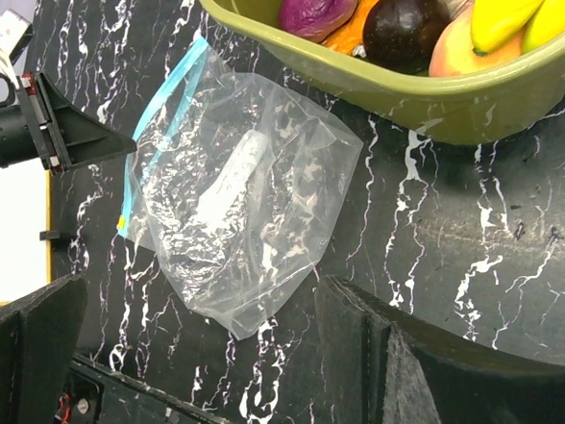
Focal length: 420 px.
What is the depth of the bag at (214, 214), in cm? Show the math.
True size ~ 25.9 cm
Opposite edges: (172, 283), (290, 91)
Apparent size = sqrt((290 - 172)**2 + (283 - 91)**2) = 225 px
Depth = focal length * true size / apparent size = 420 * 25.9 / 225 = 48.3 cm
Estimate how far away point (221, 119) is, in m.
0.497
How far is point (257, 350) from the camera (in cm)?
43.2
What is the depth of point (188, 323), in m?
0.487
